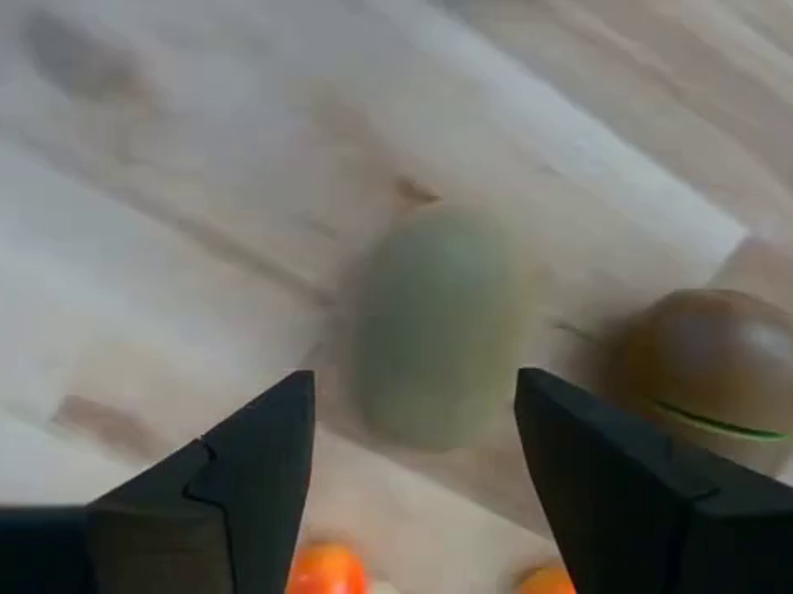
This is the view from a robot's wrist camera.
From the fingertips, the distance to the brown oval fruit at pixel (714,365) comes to nine centimetres.
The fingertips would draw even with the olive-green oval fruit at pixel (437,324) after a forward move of seven centimetres.
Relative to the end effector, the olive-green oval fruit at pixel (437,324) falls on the right.
